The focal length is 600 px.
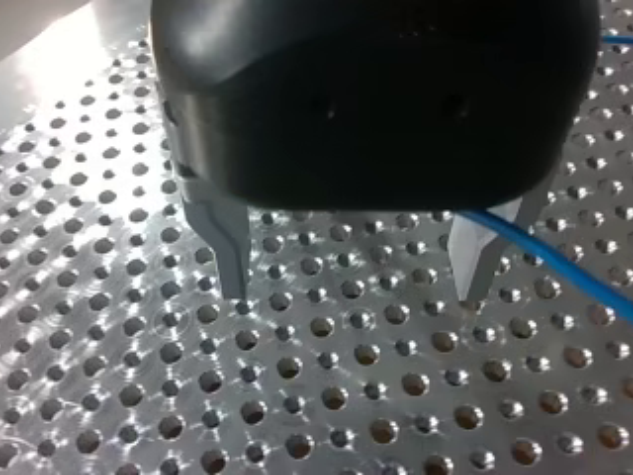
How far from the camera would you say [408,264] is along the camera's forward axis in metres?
0.238

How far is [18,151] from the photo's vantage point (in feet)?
0.971

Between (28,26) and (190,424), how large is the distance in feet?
0.920

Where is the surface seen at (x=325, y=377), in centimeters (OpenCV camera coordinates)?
(0.3, 5.0, 21.2)

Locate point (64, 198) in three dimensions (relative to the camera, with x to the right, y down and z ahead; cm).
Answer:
(-11.5, -1.8, 27.4)

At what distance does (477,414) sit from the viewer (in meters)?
0.201

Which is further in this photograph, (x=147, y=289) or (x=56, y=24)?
(x=56, y=24)

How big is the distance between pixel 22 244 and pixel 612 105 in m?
0.272

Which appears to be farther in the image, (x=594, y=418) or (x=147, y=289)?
(x=147, y=289)

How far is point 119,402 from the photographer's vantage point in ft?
0.696

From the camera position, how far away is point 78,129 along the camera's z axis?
0.303 metres

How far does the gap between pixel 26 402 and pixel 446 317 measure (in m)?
0.156

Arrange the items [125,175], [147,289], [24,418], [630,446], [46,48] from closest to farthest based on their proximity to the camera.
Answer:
[630,446] < [24,418] < [147,289] < [125,175] < [46,48]

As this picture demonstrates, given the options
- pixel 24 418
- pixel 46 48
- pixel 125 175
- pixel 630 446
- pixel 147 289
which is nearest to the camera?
pixel 630 446

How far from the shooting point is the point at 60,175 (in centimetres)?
28.4

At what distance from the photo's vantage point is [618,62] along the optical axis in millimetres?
300

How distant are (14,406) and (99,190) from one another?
0.337ft

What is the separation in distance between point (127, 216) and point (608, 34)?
253mm

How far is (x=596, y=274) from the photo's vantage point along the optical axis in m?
0.229

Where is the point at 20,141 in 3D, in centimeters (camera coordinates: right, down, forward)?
(-14.7, -4.8, 30.0)

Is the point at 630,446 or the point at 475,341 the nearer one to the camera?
the point at 630,446

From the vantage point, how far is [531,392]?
0.203m

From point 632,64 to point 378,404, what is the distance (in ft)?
0.708
